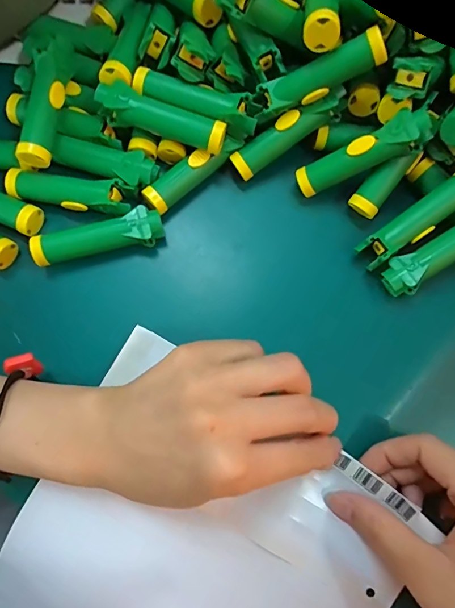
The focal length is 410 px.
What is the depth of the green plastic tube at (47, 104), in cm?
25.7
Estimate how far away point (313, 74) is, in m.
0.235
